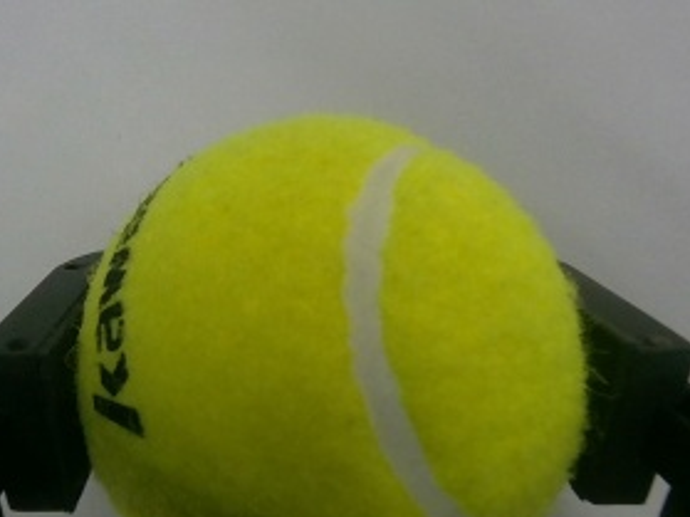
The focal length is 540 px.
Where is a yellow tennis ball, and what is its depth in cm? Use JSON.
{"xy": [330, 382], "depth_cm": 5.7}
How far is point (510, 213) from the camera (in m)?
0.069
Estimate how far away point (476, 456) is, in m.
0.058
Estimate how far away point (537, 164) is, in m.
0.119
